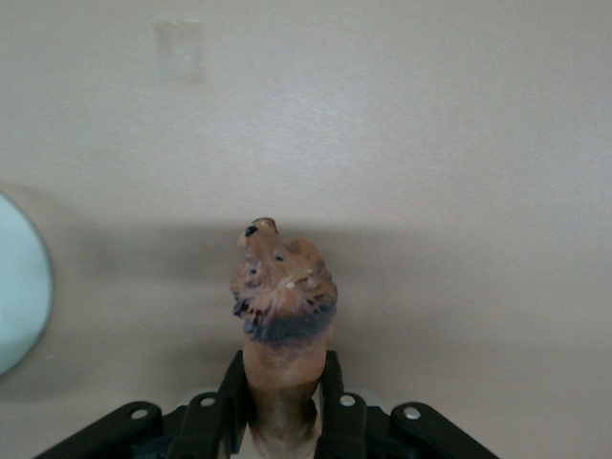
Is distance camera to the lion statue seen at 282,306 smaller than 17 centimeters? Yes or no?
yes
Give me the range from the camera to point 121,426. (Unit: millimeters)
103 millimeters
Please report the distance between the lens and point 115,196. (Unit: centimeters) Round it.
19 centimeters
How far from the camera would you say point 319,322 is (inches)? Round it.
4 inches
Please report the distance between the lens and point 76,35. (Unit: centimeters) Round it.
18 centimeters
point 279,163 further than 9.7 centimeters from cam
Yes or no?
yes
